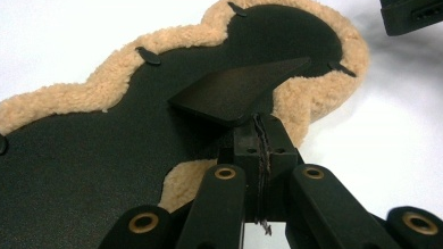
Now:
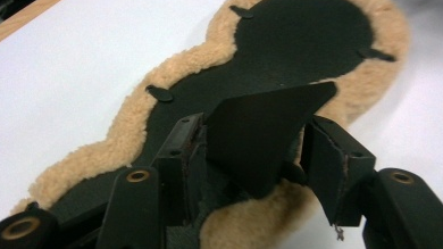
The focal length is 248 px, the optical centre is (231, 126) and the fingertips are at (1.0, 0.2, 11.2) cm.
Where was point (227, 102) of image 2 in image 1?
[211, 75]
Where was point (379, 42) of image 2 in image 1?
[346, 60]
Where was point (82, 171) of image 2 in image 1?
[54, 105]
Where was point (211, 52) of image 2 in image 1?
[204, 33]
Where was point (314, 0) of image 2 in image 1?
[299, 16]
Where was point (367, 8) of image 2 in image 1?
[340, 33]
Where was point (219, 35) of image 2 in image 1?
[214, 22]
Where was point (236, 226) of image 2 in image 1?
[200, 176]
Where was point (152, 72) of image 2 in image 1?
[145, 36]
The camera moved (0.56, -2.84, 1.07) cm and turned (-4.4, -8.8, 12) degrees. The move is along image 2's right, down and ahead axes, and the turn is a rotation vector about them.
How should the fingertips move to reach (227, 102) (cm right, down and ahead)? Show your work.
Match in image 1: (211, 75)
Lens distortion: small
Without the rotation = (211, 75) rotated by (4.4, 8.8, -12) degrees = (237, 57)
Disparity in y = 57 - 102 = -45 px
Pixels from centre = 57 - 126 = -69 px
Depth = (focal length × move down - pixels from centre × move ahead) / disparity = (248 × (-2.84) - (-69) × 1.07) / (-45) = (-704.32 - (-73.83)) / (-45) = -630.49 / (-45) = 14.0 cm
Right of the camera = (x - centre x) × depth / focal length = (227 - 231) × 14.0 / 248 = -0.2 cm
Down from the camera = (y - centre y) × depth / focal length = (102 - 126) × 14.0 / 248 = -1.4 cm
Offset = (right, down, depth) - fingertips = (-0.2, -1.4, 14.0) - (1.0, 0.2, 11.2) = (-1.2, -1.6, 2.8) cm
Between the fingers? no
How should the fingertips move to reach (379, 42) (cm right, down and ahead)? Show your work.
Match in image 1: (346, 60)
Lens distortion: small
Without the rotation = (346, 60) rotated by (4.4, 8.8, -12) degrees = (379, 3)
Disparity in y = 3 - 42 = -39 px
Pixels from centre = 3 - 126 = -123 px
Depth = (focal length × move down - pixels from centre × move ahead) / disparity = (248 × (-2.84) - (-123) × 1.07) / (-39) = (-704.32 - (-131.61)) / (-39) = -572.71 / (-39) = 14.7 cm
Right of the camera = (x - centre x) × depth / focal length = (379 - 231) × 14.7 / 248 = 8.8 cm
Down from the camera = (y - centre y) × depth / focal length = (42 - 126) × 14.7 / 248 = -5.0 cm
Offset = (right, down, depth) - fingertips = (8.8, -5.0, 14.7) - (1.0, 0.2, 11.2) = (7.8, -5.2, 3.5) cm
Between the fingers? no
